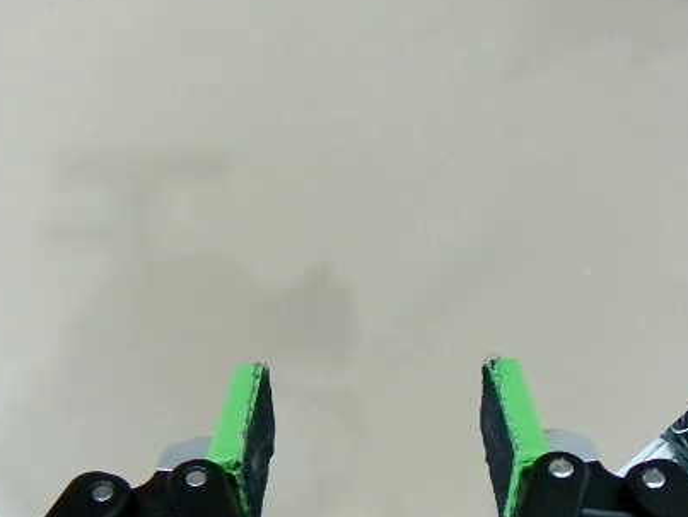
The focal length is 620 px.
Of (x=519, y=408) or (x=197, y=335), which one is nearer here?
(x=519, y=408)

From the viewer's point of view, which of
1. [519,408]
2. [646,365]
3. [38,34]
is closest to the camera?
[519,408]

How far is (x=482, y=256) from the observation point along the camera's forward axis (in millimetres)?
331

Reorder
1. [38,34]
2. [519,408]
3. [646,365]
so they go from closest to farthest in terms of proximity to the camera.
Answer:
[519,408]
[38,34]
[646,365]

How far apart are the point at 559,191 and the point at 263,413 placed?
245 mm

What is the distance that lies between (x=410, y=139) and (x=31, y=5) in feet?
0.702

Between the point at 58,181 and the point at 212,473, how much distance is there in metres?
0.244

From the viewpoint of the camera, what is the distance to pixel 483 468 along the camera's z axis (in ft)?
1.193

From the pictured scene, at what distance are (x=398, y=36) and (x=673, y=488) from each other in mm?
258

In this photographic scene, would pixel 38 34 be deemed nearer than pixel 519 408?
No

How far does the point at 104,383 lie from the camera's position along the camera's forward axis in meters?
0.327

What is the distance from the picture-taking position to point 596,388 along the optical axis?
35.9cm

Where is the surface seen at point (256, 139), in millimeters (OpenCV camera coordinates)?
(-44, -60, 306)

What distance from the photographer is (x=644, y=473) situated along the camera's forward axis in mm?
103

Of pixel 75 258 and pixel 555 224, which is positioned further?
pixel 555 224

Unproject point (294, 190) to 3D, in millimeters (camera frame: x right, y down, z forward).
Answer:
(-25, -35, 313)

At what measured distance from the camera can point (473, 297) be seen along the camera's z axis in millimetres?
336

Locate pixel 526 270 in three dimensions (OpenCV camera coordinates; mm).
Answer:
(102, 7, 336)

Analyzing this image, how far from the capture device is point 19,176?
297mm

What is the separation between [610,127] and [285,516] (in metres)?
0.300

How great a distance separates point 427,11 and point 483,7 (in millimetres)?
31

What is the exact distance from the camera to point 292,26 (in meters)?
0.294

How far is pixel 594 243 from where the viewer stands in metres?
0.336
